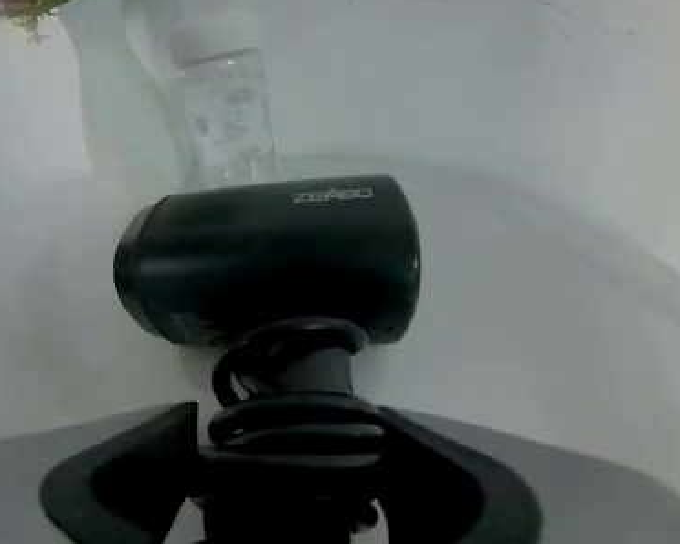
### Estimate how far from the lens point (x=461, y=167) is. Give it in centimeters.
around 26.0 centimeters

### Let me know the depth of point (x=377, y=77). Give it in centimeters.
around 24.2 centimeters

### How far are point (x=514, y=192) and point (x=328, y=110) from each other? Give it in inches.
around 7.8 inches

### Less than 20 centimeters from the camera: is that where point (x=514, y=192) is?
no

